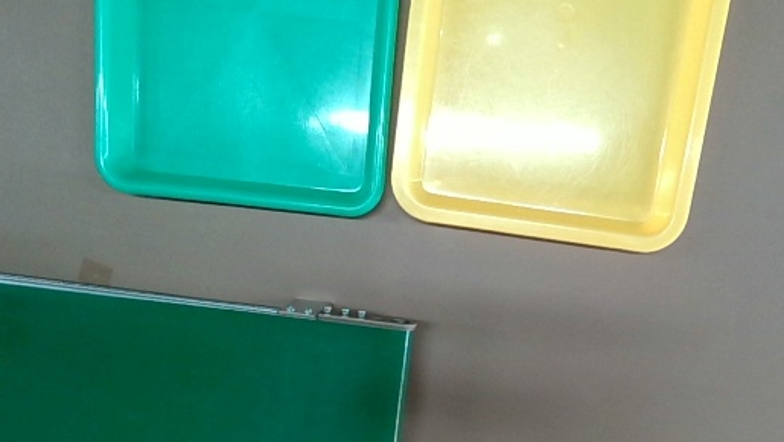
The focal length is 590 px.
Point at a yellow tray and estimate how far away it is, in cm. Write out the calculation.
Pixel: (560, 55)
Endpoints: (404, 61), (709, 97)
Span in pixels = √((709 - 404)² + (97 - 61)²) = 307 px
Real span ≈ 26.5 cm
Depth = focal length × real span / span in pixels = 590 × 26.5 / 307 = 50.9 cm
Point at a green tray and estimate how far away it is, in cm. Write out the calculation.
Pixel: (247, 51)
Endpoints: (96, 76), (392, 76)
Span in pixels = 392 - 96 = 296 px
Real span ≈ 25.3 cm
Depth = focal length × real span / span in pixels = 590 × 25.3 / 296 = 50.4 cm
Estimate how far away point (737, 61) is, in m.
0.526
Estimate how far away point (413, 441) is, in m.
0.583
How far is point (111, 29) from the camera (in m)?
0.501
